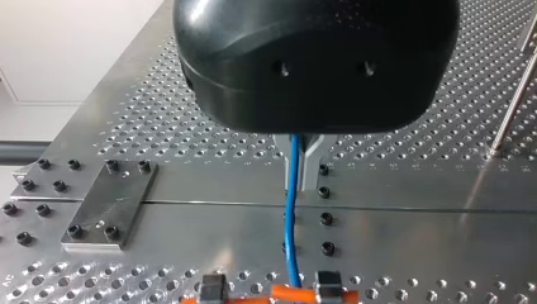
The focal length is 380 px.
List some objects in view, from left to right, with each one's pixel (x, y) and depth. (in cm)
black bolt: [9, 209]; 33.0 cm
metal rod: [12, 153]; 44.7 cm
black bolt: [24, 238]; 30.6 cm
black bolt: [28, 185]; 35.4 cm
black bolt: [42, 210]; 32.9 cm
black bolt: [43, 164]; 37.6 cm
black bolt: [58, 185]; 35.1 cm
black bolt: [74, 164]; 37.3 cm
black bolt: [75, 232]; 30.3 cm
gray metal bracket: [105, 217]; 32.1 cm
black bolt: [112, 232]; 30.0 cm
black bolt: [113, 165]; 36.2 cm
black bolt: [143, 165]; 36.1 cm
black bolt: [323, 191]; 34.1 cm
black bolt: [326, 218]; 31.3 cm
black bolt: [327, 248]; 29.5 cm
metal plate: [448, 256]; 28.9 cm
metal rod: [518, 95]; 33.4 cm

